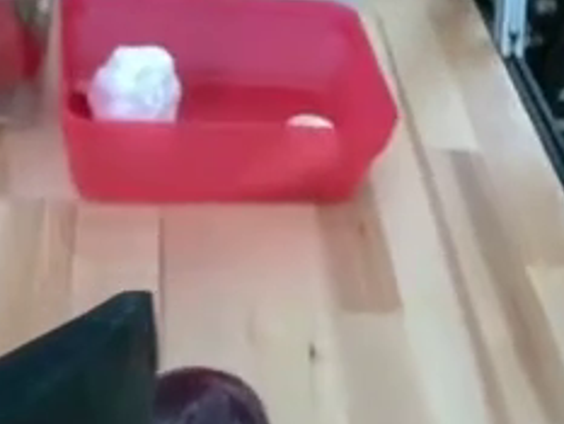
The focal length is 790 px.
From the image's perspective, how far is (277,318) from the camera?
0.413 metres

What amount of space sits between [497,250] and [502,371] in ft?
0.290

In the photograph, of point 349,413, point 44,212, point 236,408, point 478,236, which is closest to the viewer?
point 236,408

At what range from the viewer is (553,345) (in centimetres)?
43.5

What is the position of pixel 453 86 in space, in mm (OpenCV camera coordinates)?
(131, -96, 588)

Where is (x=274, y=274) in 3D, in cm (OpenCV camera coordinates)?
(-0.3, 3.4, 43.1)

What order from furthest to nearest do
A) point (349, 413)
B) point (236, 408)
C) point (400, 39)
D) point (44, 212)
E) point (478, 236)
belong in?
point (400, 39) → point (478, 236) → point (44, 212) → point (349, 413) → point (236, 408)

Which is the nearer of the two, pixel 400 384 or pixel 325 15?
pixel 400 384

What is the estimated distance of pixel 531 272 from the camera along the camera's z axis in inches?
18.53

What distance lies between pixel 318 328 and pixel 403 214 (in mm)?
108

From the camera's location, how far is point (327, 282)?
1.430ft

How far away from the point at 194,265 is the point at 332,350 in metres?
0.087

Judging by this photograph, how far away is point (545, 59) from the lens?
0.772m

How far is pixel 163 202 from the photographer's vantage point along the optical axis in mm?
450

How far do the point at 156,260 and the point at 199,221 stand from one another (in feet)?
0.124

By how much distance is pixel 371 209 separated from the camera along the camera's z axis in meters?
0.481

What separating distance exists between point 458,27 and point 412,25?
0.043 m

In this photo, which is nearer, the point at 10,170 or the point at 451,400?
the point at 451,400

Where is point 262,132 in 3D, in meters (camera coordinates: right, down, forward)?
(-0.009, -0.042, 0.415)

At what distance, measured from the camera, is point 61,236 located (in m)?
0.421

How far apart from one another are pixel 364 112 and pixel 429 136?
83mm

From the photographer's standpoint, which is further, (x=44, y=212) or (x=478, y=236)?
(x=478, y=236)

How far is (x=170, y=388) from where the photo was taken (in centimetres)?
32.1
